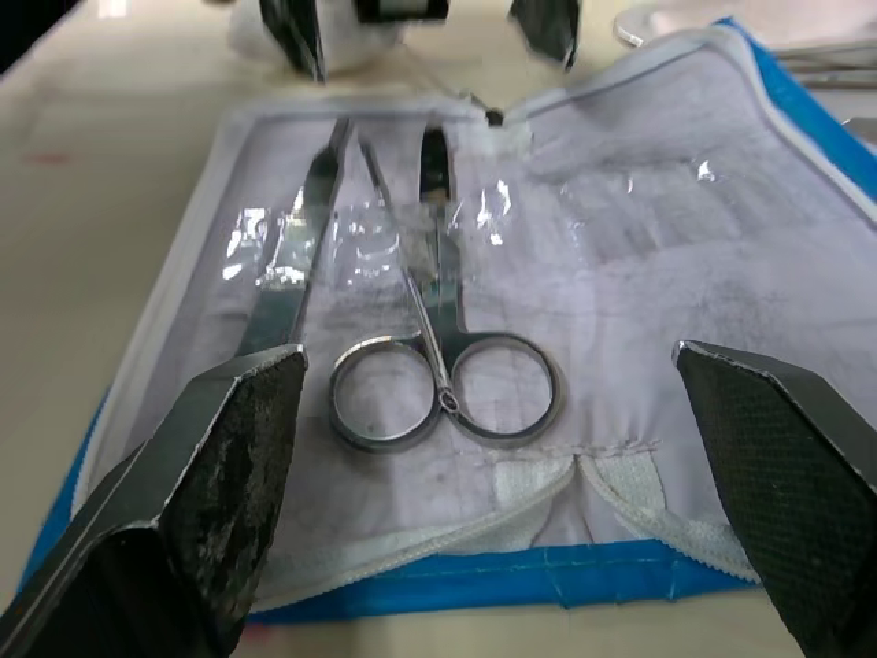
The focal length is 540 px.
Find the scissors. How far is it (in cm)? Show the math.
Position in the image: (443, 342)
Opposite edges: (350, 445), (484, 332)
Span in the image = √((484 − 350)² + (445 − 332)²) = 175 px
Real span ≈ 3.6 cm
Distance = focal length × real span / span in the image = 540 × 3.6 / 175 = 11.1 cm
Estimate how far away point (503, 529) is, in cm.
8.8
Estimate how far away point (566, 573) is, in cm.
8.4
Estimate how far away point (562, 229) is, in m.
0.135
